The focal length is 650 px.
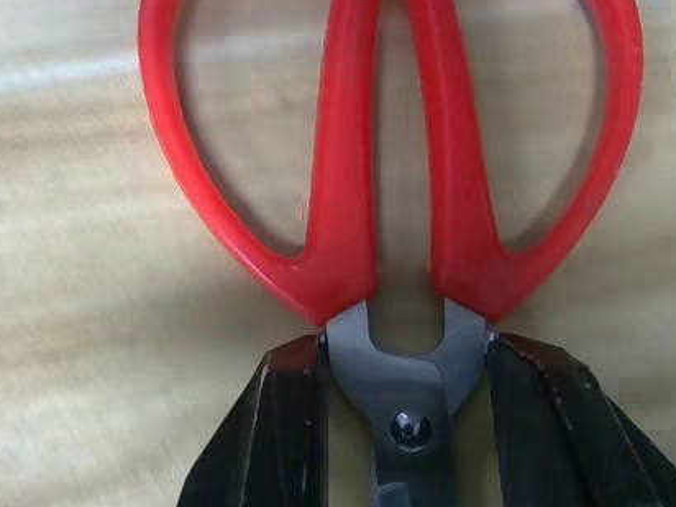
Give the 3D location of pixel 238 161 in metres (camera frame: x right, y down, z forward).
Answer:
(-0.018, -0.016, 0.116)

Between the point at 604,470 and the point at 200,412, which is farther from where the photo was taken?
the point at 200,412

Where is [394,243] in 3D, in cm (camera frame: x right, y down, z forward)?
(0.9, -0.1, 11.0)

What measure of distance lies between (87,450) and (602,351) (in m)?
0.086

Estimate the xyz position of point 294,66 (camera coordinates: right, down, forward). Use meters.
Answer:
(-0.008, -0.033, 0.119)

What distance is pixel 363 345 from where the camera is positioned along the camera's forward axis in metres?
0.105

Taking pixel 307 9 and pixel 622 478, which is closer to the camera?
pixel 622 478

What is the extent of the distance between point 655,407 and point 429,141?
0.059 meters

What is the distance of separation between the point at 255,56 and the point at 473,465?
81 millimetres

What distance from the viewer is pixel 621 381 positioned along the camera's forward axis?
10.5 cm

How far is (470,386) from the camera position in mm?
103

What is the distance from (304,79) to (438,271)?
0.141ft

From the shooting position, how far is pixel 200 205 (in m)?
0.111

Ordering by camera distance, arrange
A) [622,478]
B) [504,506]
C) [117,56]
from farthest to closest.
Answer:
[117,56]
[504,506]
[622,478]

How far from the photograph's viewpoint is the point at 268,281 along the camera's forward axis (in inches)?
4.20

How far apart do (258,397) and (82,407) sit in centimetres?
3.6

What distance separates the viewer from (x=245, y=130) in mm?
117

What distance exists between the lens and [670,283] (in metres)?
0.111

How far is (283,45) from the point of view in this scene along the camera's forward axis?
121 millimetres

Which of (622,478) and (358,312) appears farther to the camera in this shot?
(358,312)

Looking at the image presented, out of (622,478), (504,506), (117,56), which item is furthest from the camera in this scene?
(117,56)

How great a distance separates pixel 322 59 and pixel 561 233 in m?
0.052

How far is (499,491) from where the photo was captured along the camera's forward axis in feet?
0.329
